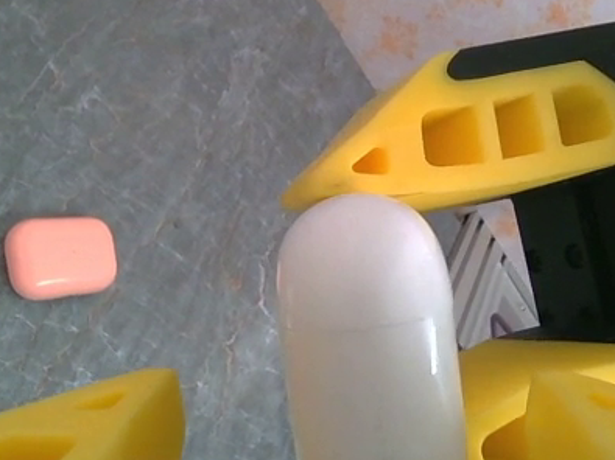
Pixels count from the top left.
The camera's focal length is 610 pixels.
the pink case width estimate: 58 mm
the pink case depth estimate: 332 mm
